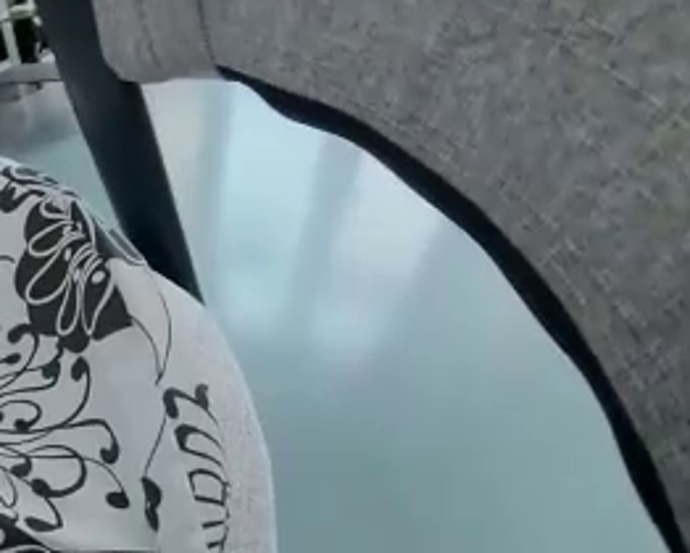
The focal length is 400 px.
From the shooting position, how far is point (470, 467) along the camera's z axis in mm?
594

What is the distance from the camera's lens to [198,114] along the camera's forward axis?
4.655 feet

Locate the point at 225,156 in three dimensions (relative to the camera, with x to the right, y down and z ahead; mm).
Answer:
(-346, -378, 1191)

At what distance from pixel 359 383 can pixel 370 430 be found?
87mm

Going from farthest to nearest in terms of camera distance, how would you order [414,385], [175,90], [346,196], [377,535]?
1. [175,90]
2. [346,196]
3. [414,385]
4. [377,535]

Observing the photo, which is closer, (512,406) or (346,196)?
(512,406)

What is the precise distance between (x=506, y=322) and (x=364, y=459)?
48.7 centimetres

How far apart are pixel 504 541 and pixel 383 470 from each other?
0.689ft

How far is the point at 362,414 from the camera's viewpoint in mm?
615

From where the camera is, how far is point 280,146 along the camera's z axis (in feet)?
4.311

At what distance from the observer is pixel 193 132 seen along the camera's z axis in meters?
1.292

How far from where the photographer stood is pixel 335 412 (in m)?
0.607

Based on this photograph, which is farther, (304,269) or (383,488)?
(304,269)

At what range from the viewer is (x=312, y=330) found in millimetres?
724

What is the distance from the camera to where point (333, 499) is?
19.65 inches

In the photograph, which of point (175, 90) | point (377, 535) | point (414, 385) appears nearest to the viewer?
point (377, 535)

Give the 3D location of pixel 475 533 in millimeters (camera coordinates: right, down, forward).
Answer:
(208, 348, 514)

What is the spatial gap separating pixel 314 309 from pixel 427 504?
1.299 feet

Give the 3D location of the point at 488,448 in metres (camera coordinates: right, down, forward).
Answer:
(0.246, 0.266, 0.630)

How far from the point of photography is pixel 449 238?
110.5cm

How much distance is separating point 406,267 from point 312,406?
44.5 centimetres

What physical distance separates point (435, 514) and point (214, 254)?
65.3 centimetres
